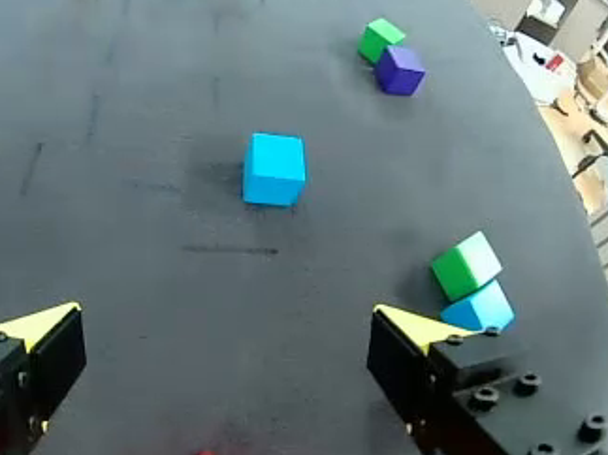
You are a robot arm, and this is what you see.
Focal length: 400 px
i need the depth for the surface at x=307, y=106
a: 0.29 metres
b: 0.18 metres
a: 0.29 metres
Is the surface at x=315, y=247 out past 0.5 metres from the camera?
a: Yes
b: No
b: No
how far is the surface at x=315, y=247 from the surface at x=268, y=393 in real life
a: 0.04 metres
b: 0.09 metres
b: 0.09 metres
camera to the surface at x=288, y=156 longer than camera to the surface at x=51, y=448?
a: Yes
b: No
a: Yes
Is the surface at x=464, y=6 nearer to the camera than the surface at x=268, y=393, or the other way round?
a: the surface at x=268, y=393
b: the surface at x=464, y=6
a: the surface at x=268, y=393
I'd like the distance from the camera to the surface at x=106, y=162.
a: 0.38 metres
b: 0.13 metres
c: 0.22 metres
c: 0.22 metres
I want to know how far the surface at x=307, y=106 is from the surface at x=288, y=156.
a: 0.17 metres
b: 0.02 metres
c: 0.08 metres
d: 0.04 metres
c: 0.08 metres
